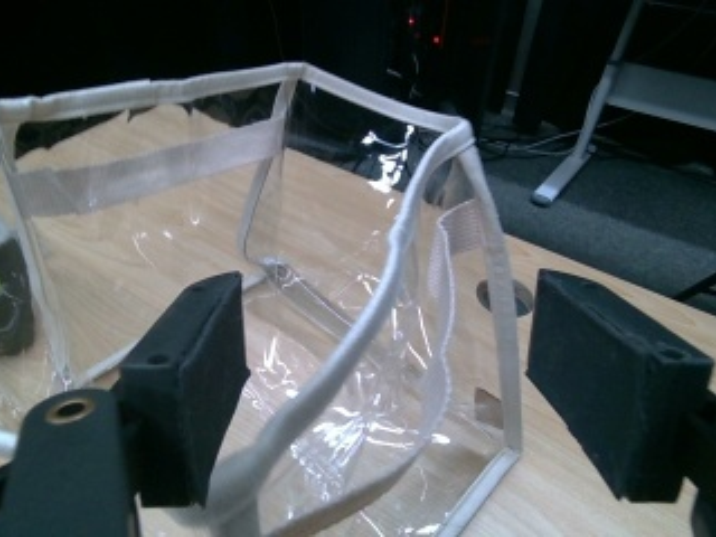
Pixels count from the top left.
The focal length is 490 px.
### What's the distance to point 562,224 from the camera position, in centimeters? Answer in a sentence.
From the lens, point 562,224 is about 162.6 centimeters away.

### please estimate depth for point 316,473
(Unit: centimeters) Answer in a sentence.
The camera is separated from point 316,473 by 30.2 centimeters.

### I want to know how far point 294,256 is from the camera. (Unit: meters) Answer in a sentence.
The distance between the lens and point 294,256 is 0.456 meters.

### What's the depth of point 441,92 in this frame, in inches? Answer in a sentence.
Point 441,92 sits 81.7 inches from the camera.

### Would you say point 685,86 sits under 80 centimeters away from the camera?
no

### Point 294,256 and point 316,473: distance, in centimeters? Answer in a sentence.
Between point 294,256 and point 316,473, the distance is 21.0 centimeters.

